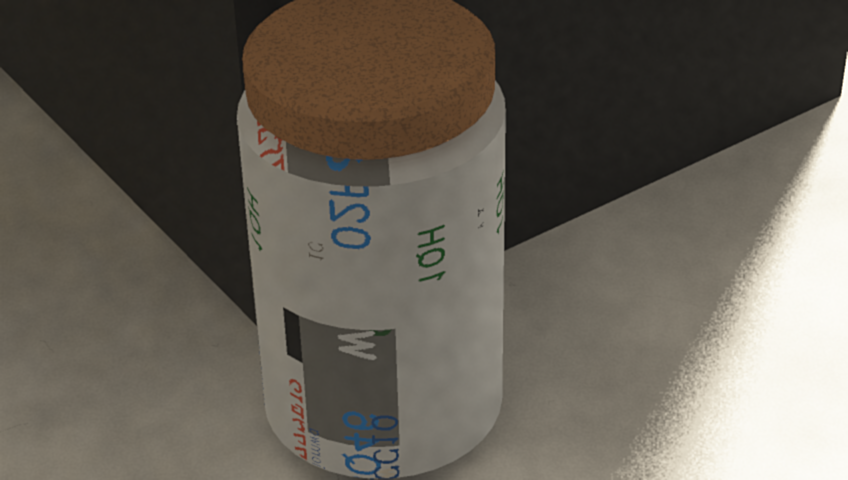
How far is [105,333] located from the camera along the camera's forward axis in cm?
59.8

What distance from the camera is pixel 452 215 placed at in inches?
19.10

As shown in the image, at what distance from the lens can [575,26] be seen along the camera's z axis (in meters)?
0.592

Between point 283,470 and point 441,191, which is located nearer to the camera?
point 441,191

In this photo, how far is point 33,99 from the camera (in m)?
0.701

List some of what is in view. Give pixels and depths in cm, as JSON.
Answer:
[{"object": "jar", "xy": [376, 230], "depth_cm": 48.0}]

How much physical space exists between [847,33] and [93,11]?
276 mm

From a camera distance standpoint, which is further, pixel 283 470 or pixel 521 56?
pixel 521 56

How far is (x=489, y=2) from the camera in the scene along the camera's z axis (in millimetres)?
564

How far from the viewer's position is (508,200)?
61.6 cm

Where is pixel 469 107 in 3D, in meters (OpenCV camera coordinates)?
(0.012, -0.034, 0.475)

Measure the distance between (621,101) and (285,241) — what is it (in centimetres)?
17.5

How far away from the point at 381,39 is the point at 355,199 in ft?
0.151

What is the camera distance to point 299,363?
0.517 m

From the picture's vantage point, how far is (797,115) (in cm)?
69.0

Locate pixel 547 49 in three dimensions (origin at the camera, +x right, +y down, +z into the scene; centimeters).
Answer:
(4.0, -6.1, 59.0)

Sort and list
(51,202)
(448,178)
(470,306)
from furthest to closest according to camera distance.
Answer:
1. (51,202)
2. (470,306)
3. (448,178)

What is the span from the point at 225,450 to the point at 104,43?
150mm
